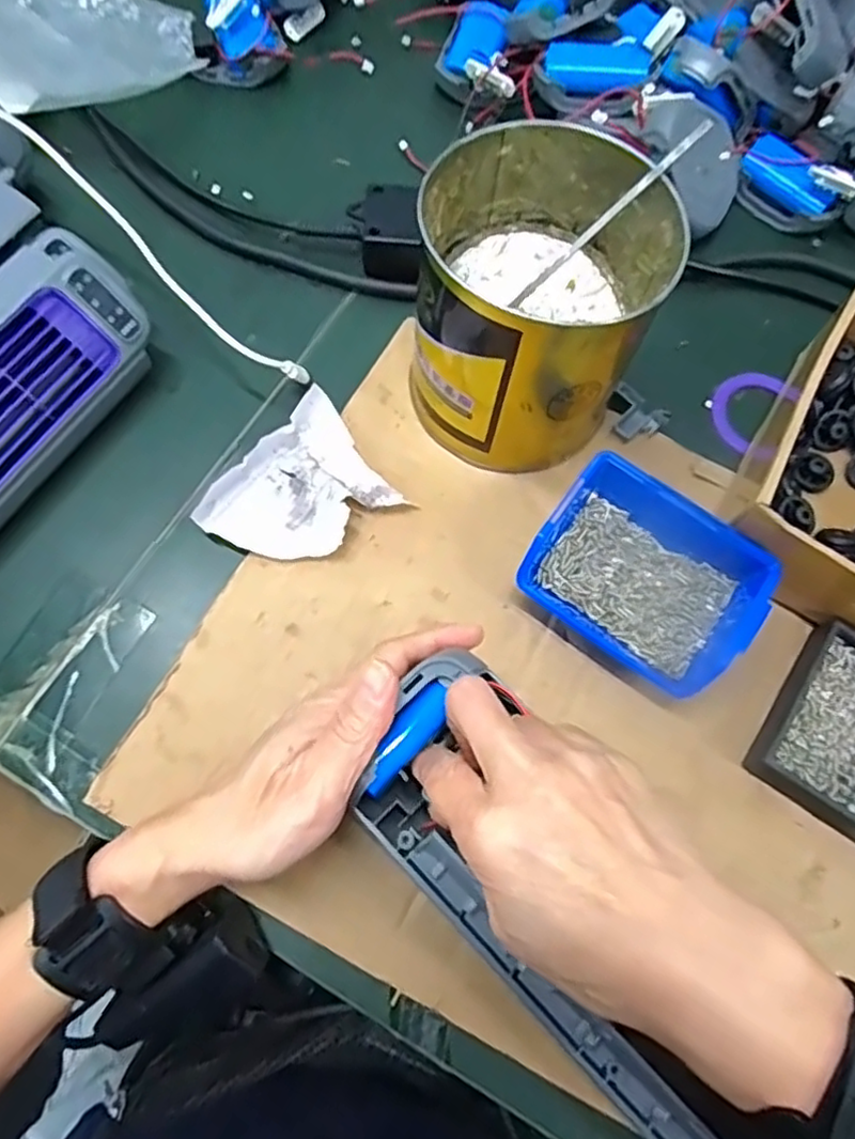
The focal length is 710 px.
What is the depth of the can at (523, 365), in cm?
37.0
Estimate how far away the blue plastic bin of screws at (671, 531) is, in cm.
36.6
